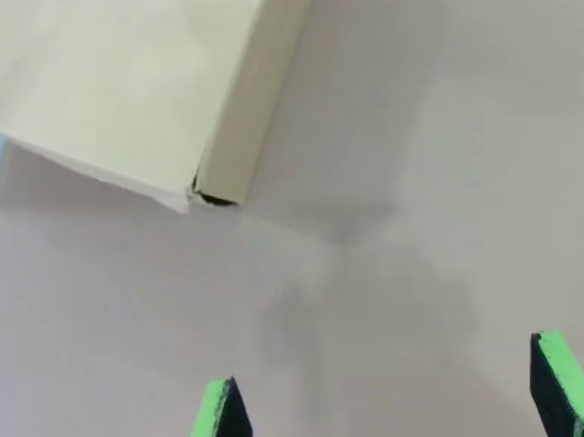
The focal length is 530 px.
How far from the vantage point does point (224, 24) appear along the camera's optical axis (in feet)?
0.985

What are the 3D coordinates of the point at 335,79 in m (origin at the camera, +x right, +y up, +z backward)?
(0.034, 0.112, -0.414)

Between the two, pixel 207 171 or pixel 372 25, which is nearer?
pixel 207 171

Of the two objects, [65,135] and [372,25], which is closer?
[65,135]

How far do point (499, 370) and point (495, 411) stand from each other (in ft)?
0.115

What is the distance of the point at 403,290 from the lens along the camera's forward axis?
40.1 cm

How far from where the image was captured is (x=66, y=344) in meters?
0.438

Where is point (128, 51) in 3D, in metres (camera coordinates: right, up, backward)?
(-0.103, 0.102, -0.306)

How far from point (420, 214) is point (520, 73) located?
0.474 feet

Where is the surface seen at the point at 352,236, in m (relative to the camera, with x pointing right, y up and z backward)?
(0.046, -0.014, -0.408)

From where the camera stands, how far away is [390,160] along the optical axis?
1.330 feet

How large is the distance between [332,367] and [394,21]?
0.286 m

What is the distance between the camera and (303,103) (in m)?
0.417

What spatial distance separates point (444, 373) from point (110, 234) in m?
0.298

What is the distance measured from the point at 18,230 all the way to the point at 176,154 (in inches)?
9.66

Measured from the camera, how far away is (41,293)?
44.4 cm

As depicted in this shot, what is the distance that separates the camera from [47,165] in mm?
448

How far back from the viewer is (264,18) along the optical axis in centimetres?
31.3

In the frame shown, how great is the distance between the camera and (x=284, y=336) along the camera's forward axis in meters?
0.412

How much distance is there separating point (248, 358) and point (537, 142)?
29.2cm

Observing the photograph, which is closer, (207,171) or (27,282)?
(207,171)
